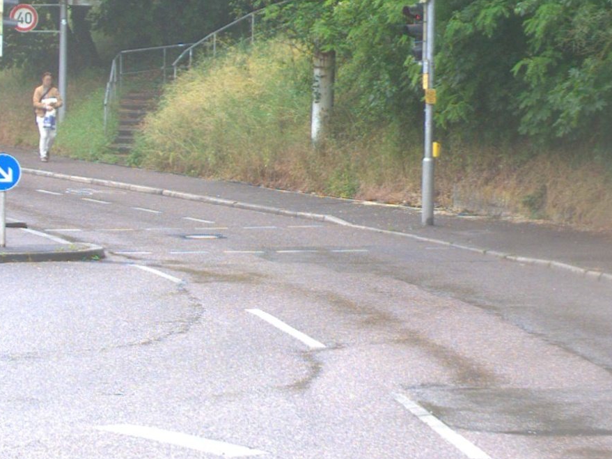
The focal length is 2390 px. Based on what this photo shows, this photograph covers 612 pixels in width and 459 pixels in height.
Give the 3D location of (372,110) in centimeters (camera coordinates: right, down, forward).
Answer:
(109, -195, 3928)

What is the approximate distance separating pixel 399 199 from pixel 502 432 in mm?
23852

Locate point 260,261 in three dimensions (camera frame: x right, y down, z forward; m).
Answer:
(-0.52, 0.36, 27.05)

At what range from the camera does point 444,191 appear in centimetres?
3251

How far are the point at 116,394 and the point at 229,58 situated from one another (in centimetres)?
3311

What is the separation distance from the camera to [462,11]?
115 ft

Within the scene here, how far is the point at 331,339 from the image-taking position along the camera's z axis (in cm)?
1824

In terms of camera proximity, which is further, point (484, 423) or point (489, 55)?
point (489, 55)

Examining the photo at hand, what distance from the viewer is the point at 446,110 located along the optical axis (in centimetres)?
3851

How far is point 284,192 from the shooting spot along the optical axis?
39.0 m

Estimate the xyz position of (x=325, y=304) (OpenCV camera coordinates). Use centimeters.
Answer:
(18, 66, 2129)

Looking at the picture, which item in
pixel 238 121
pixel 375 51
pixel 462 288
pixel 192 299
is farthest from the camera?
pixel 238 121

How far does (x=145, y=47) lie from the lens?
52.3m

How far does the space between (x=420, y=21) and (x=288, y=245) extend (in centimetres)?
897

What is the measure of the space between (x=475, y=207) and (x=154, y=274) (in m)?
12.0

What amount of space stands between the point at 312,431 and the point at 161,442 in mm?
850

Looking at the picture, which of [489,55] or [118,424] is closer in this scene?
[118,424]

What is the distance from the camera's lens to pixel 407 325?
1947cm

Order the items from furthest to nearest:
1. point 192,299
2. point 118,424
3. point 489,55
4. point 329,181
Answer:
point 329,181 → point 489,55 → point 192,299 → point 118,424

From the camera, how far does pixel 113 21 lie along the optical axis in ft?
186

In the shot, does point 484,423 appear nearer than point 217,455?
No

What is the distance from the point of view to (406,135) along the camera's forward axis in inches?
1508

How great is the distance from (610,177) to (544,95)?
1454 millimetres
